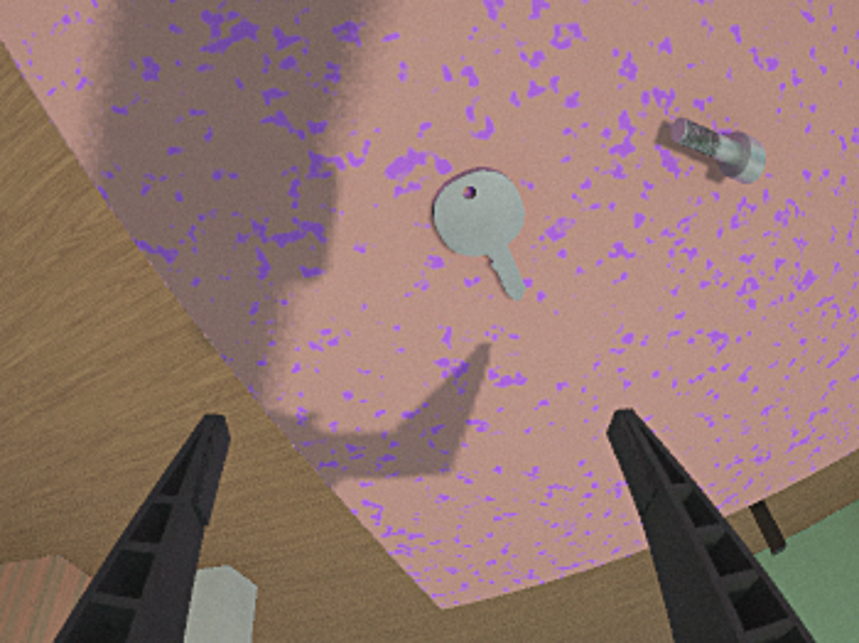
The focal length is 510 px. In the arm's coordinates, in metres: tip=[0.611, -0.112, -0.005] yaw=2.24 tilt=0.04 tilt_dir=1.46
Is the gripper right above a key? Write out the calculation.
Key: at (482, 222)
Spot straight below the gripper: (403, 274)
Error right in the image ≈ 0.022 m
Error up in the image ≈ 0.020 m
Image right, in the arm's axes = (cos(yaw), sin(yaw)) = (cos(2.24), sin(2.24)) = (-0.620, 0.784)
Image up, in the arm's axes = (-sin(yaw), cos(yaw)) = (-0.784, -0.620)
Move = error right * image right + error up * image up = 0.022 * (-0.620, 0.784) + 0.020 * (-0.784, -0.620) = (-0.029, 0.005) m
Target = tip + move = (0.611, -0.112) + (-0.029, 0.005) = (0.582, -0.107) m
Length of the move = sqrt((-0.029)^2 + 0.005^2) = 0.029 m
Lined up (within 0.02 m)? 0.029 >= 0.02, so no
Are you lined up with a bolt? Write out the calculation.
Bolt: at (735, 153)
Spot straight below the gripper: (403, 274)
Error right in the image ≈ 0.097 m
Error up in the image ≈ 0.050 m
Image right, in the arm's axes = (cos(yaw), sin(yaw)) = (cos(2.24), sin(2.24)) = (-0.620, 0.784)
Image up, in the arm's axes = (-sin(yaw), cos(yaw)) = (-0.784, -0.620)
Move = error right * image right + error up * image up = 0.097 * (-0.620, 0.784) + 0.050 * (-0.784, -0.620) = (-0.099, 0.045) m
Target = tip + move = (0.611, -0.112) + (-0.099, 0.045) = (0.512, -0.067) m
Length of the move = sqrt((-0.099)^2 + 0.045^2) = 0.109 m
Lined up (within 0.02 m)? 0.109 >= 0.02, so no
